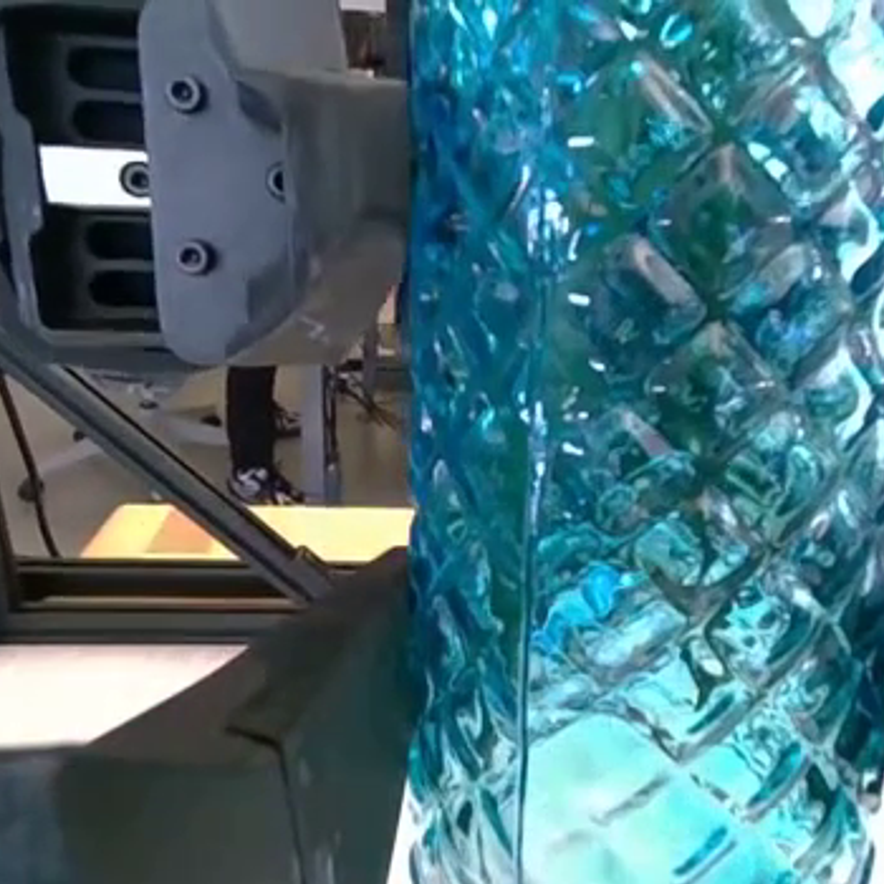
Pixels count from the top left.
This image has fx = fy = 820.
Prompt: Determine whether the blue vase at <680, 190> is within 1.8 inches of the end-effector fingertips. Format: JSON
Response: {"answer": false}

